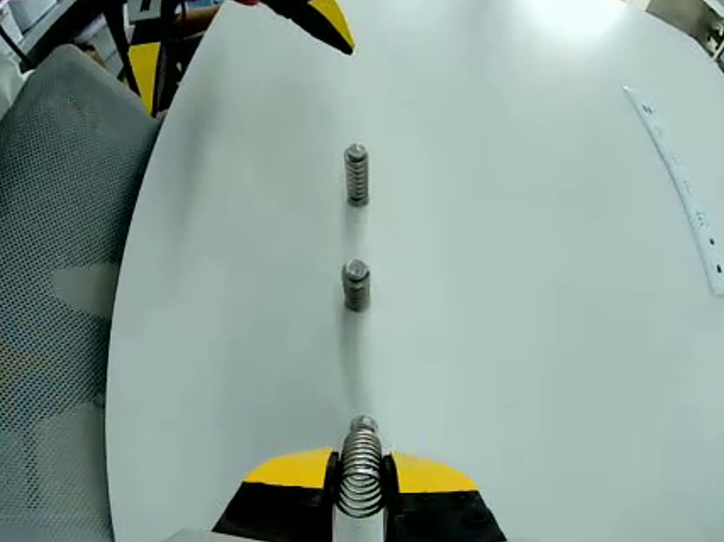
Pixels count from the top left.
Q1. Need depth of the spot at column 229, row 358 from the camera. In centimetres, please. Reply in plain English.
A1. The spot at column 229, row 358 appears at a camera distance of 22.6 centimeters.

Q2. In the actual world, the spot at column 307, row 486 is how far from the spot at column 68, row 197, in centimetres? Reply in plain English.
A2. The distance of the spot at column 307, row 486 from the spot at column 68, row 197 is about 30.7 centimeters.

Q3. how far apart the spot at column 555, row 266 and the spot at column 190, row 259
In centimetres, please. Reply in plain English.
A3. The distance separating the spot at column 555, row 266 and the spot at column 190, row 259 is roughly 28.0 centimeters.

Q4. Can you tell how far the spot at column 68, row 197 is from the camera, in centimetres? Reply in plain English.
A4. From where the picture was taken, the spot at column 68, row 197 is about 22.9 centimeters away.

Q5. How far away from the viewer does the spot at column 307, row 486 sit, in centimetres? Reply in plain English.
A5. Judging by eye, the spot at column 307, row 486 is 7.6 centimeters from the camera.

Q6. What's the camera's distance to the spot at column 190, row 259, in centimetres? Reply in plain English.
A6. The depth of the spot at column 190, row 259 is 25.2 centimeters.

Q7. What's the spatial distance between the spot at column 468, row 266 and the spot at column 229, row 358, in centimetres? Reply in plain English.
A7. A straight line from the spot at column 468, row 266 to the spot at column 229, row 358 would be 17.8 centimeters long.

